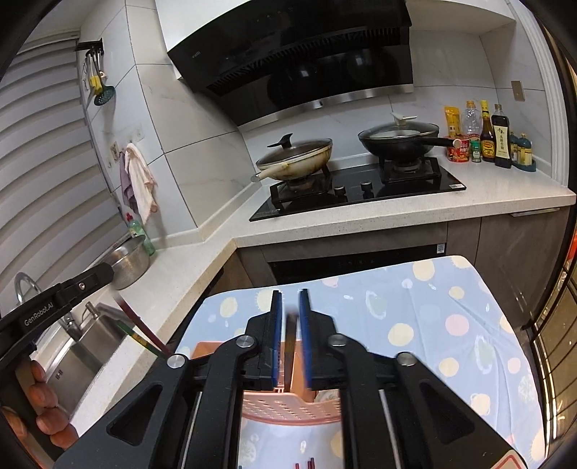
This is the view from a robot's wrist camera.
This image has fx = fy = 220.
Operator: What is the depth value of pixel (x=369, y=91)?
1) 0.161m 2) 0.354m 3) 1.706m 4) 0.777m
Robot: 4)
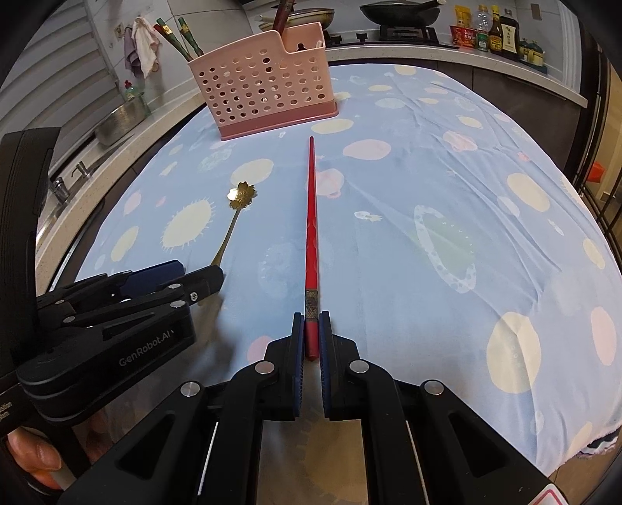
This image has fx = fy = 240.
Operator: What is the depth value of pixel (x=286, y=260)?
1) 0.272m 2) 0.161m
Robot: 2)
